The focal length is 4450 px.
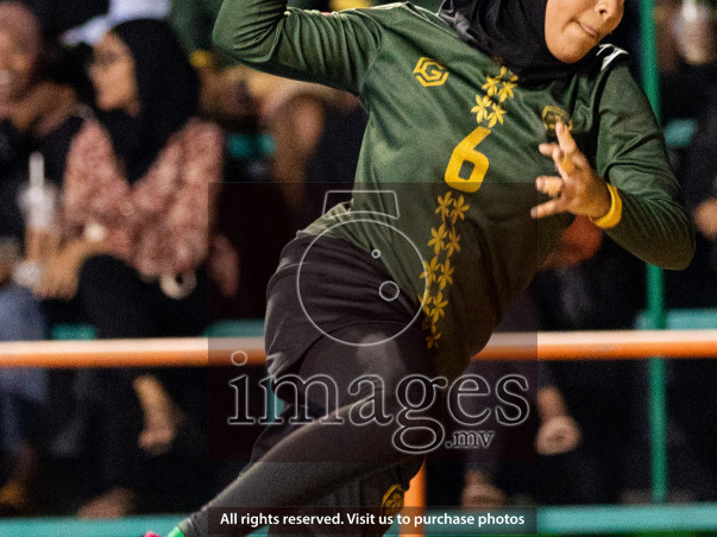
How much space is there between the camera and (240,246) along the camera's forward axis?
645 inches

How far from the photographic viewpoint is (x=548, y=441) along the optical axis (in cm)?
1574

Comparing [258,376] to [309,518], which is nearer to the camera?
[309,518]

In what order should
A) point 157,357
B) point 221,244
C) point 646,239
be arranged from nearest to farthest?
point 646,239
point 157,357
point 221,244

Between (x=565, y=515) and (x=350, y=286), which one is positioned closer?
(x=350, y=286)

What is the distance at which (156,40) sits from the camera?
1643 centimetres

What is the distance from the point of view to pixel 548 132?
29.8 ft

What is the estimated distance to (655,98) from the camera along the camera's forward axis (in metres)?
16.8

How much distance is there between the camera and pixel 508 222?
914cm

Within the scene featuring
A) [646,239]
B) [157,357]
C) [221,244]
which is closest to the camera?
[646,239]

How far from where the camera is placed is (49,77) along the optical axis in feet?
54.4

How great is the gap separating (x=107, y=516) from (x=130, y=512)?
91mm

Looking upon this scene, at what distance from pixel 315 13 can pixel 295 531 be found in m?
1.16

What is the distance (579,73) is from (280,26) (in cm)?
64

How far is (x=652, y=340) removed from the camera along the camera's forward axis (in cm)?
1352

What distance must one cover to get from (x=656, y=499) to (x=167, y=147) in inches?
85.8

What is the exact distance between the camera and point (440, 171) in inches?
355

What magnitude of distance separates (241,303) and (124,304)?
0.65 meters

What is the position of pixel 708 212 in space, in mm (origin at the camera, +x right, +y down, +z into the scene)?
(1262, -204, 16053)

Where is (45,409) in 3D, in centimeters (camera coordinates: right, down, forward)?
(-116, 52, 1656)

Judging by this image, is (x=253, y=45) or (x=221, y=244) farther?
(x=221, y=244)

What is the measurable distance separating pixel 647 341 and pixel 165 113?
3265 millimetres

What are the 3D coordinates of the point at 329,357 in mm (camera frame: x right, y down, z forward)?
(-57, 177, 8889)
